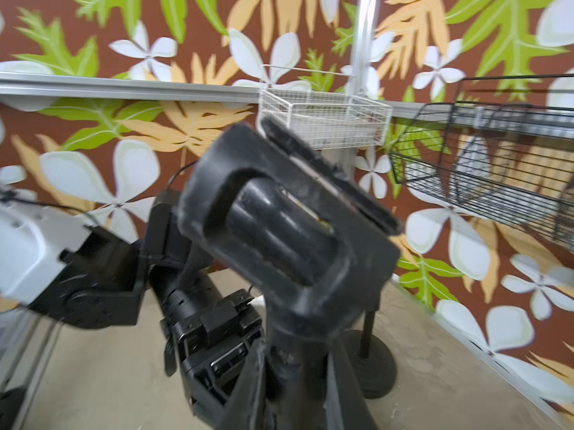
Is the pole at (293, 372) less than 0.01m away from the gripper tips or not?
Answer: no
